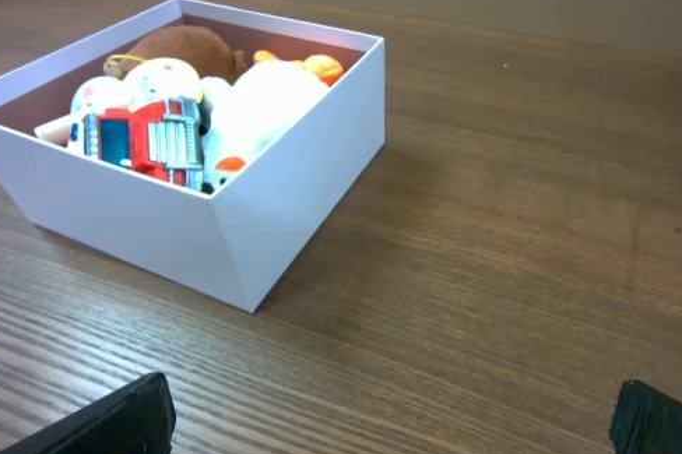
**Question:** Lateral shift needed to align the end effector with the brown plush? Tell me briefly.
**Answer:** Probably 16 cm left.

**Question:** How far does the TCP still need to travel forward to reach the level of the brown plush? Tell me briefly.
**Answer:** 28 cm from the fingertips.

